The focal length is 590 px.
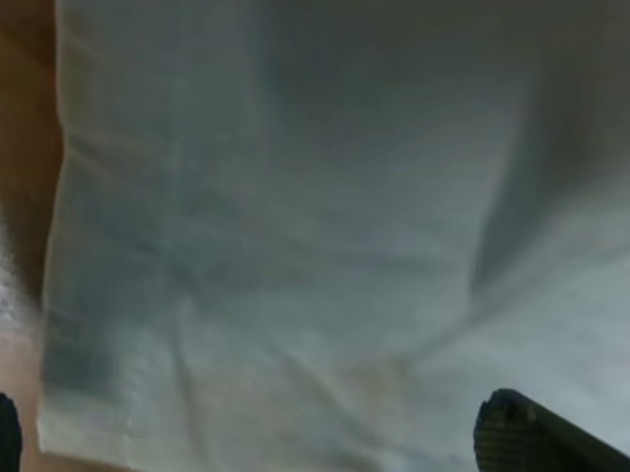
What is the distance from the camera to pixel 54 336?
0.363ft

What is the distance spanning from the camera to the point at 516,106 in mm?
100

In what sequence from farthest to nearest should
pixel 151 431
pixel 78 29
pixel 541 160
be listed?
pixel 151 431 → pixel 541 160 → pixel 78 29

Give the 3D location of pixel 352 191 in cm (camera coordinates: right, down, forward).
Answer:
(0.6, -0.8, 10.3)

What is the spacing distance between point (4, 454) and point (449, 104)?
0.091m

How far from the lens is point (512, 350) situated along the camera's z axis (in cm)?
13.0

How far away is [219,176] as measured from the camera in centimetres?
9.8

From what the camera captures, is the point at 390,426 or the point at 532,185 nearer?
the point at 532,185

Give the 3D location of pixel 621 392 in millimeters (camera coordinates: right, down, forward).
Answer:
(70, 36, 142)

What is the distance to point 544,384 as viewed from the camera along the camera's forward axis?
0.137m

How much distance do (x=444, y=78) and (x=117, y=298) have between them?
7.0 cm

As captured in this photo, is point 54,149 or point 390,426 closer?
point 54,149

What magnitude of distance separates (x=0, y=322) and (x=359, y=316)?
0.070 meters

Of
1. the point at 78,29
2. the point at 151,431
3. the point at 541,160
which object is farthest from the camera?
the point at 151,431

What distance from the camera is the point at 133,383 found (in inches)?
4.72

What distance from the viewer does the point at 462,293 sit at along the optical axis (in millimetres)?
119

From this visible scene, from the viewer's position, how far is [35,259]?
0.330ft

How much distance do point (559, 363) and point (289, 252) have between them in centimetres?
6.8

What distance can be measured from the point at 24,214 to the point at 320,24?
0.193 feet

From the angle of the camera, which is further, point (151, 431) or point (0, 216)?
point (151, 431)

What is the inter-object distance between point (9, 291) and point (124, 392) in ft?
0.109

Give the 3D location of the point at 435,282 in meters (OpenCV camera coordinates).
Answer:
(0.023, 0.009, 0.117)

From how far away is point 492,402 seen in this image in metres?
0.097
